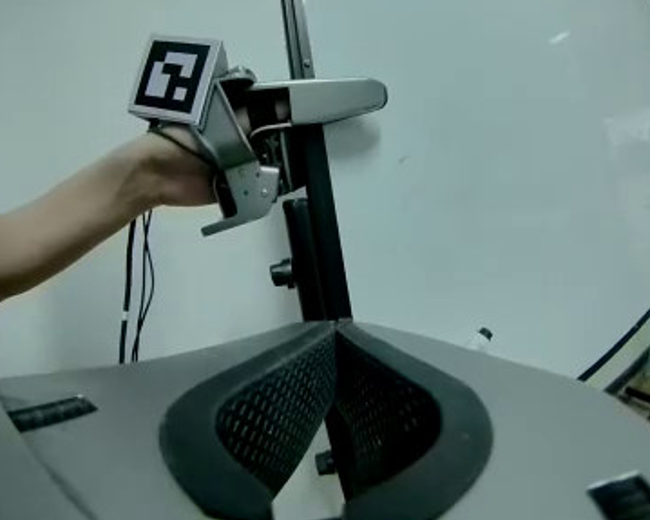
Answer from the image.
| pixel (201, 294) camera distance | 63.3 cm |
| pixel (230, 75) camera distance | 16.7 cm |
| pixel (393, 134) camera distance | 20.8 cm |
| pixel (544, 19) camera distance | 20.2 cm |
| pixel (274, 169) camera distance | 20.4 cm |
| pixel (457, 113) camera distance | 21.1 cm |
